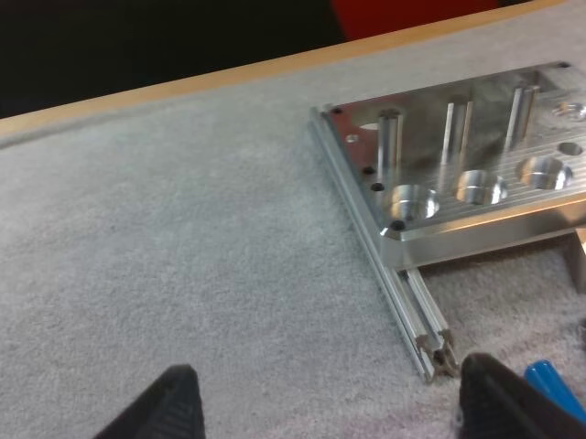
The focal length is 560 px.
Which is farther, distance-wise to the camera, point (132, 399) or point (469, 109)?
point (469, 109)

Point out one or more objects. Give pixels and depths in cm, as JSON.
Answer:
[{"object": "fixture", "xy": [477, 173], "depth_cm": 42.8}]

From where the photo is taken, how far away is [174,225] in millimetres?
502

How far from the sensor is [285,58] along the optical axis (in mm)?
734

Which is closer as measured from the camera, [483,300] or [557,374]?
[557,374]

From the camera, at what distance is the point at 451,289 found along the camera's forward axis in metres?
0.419

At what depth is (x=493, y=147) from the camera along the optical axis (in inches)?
17.68

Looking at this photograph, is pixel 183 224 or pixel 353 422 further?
pixel 183 224

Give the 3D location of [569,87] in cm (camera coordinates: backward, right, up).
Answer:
(-50.4, 23.7, 12.8)

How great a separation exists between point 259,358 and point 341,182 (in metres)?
0.174

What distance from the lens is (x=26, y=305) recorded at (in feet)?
1.466

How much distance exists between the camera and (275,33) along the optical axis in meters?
0.905

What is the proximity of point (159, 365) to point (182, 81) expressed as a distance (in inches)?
16.86

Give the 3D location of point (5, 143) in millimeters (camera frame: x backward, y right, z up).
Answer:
(-635, -337, 98)

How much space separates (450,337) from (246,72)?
1.542 ft

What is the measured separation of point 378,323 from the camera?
1.319ft

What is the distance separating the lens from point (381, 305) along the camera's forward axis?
0.414 meters

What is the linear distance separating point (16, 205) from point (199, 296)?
23.9 cm
